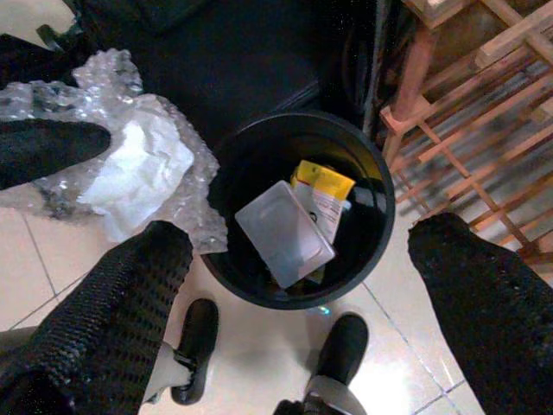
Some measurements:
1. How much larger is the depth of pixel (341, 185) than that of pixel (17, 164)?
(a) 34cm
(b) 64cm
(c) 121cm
a
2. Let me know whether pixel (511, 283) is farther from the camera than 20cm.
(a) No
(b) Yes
a
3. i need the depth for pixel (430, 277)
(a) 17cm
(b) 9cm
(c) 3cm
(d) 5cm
b
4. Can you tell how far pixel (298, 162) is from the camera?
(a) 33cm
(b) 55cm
b
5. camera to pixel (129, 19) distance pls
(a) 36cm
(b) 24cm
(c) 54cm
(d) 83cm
c
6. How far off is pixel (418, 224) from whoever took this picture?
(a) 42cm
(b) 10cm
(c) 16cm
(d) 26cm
b
